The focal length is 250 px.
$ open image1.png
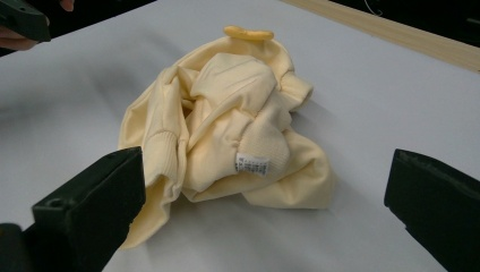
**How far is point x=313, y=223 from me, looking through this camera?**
Maybe 19.1 centimeters.

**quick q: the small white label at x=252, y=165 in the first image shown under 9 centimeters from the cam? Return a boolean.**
False

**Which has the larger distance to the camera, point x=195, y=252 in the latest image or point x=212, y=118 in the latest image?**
Point x=195, y=252 in the latest image is further.

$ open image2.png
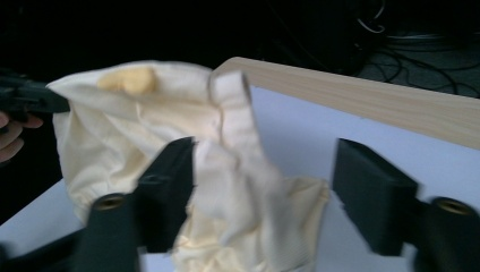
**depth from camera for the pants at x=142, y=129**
The camera is 21.6 centimeters from the pants at x=142, y=129.

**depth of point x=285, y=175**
29.6 centimeters from the camera.

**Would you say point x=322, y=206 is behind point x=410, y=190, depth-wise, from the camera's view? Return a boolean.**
True

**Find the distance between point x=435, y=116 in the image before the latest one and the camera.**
Depth: 24.5 centimeters.

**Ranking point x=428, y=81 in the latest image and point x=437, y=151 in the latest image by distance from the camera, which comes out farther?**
Point x=428, y=81 in the latest image, it's more distant.

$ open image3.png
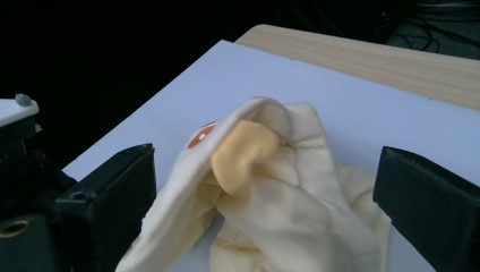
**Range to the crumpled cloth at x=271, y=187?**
Somewhere near 17.7 centimeters.

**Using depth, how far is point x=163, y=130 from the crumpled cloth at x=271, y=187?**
Somewhere around 28.1 centimeters.

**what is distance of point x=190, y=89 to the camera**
Close to 46.1 centimeters.

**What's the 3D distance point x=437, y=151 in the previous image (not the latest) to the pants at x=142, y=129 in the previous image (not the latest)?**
They're about 28.9 centimeters apart.

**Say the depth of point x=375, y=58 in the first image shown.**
Looks like 31.5 centimeters.

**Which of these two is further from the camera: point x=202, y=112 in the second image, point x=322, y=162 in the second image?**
Point x=322, y=162 in the second image is deeper.

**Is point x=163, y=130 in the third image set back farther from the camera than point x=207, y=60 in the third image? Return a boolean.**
False

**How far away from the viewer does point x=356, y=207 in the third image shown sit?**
Roughly 21.8 centimeters.

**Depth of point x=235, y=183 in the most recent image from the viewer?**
It's 16.8 centimeters away.

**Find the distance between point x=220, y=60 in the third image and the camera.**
Point x=220, y=60 in the third image sits about 48.1 centimeters away.

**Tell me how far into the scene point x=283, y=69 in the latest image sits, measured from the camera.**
38.8 centimeters or so.

